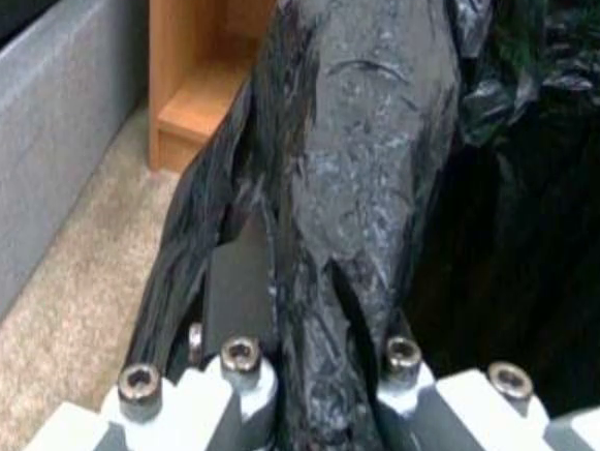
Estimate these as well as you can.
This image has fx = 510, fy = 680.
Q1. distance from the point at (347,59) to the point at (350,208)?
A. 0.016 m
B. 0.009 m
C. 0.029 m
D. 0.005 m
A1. C

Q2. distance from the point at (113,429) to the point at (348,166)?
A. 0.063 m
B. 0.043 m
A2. A

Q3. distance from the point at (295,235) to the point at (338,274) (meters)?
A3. 0.011 m.

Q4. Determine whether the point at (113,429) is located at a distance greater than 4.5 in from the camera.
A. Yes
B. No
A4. B

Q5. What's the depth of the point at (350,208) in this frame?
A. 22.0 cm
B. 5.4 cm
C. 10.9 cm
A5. C

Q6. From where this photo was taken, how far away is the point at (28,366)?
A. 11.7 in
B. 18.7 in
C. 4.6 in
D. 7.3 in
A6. B

